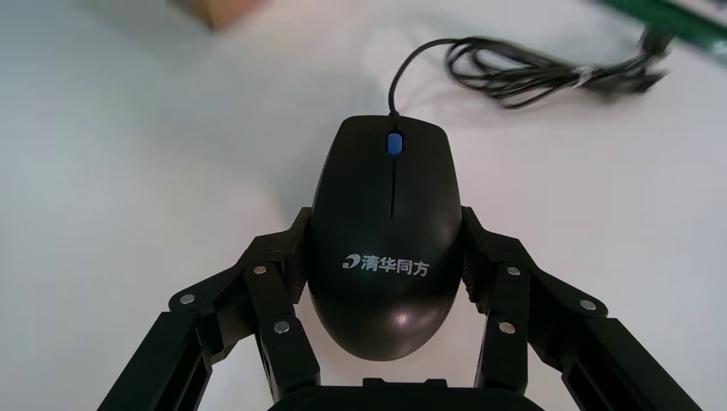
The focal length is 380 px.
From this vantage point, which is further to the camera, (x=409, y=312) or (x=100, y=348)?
(x=100, y=348)

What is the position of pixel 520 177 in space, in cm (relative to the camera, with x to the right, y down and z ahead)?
(9.3, -1.9, 22.5)

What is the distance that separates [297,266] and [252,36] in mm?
200

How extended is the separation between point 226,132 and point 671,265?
26.7 cm

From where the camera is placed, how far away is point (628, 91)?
0.825 ft

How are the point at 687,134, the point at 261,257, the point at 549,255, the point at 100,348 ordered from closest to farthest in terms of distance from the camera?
the point at 261,257 < the point at 100,348 < the point at 549,255 < the point at 687,134

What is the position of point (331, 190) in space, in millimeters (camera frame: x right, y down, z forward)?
(-13, -7, 141)

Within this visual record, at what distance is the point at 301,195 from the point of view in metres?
0.210

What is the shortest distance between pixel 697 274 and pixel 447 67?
0.194 meters

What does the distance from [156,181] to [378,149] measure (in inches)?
5.29

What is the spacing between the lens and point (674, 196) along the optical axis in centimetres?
22.6

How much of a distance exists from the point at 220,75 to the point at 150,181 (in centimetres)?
8.5

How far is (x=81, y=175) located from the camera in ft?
0.663

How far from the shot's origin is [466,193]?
0.217 metres

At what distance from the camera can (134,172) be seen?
0.676 ft

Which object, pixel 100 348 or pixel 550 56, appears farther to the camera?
pixel 550 56

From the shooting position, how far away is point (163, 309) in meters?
0.176

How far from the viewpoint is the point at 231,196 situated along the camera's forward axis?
0.206m

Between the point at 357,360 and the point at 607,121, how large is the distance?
22.2 cm

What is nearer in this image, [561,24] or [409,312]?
[409,312]

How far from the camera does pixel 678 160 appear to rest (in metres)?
0.237

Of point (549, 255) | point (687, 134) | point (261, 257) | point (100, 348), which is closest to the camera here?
point (261, 257)

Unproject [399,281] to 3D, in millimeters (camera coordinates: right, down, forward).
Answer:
(11, 24, 123)
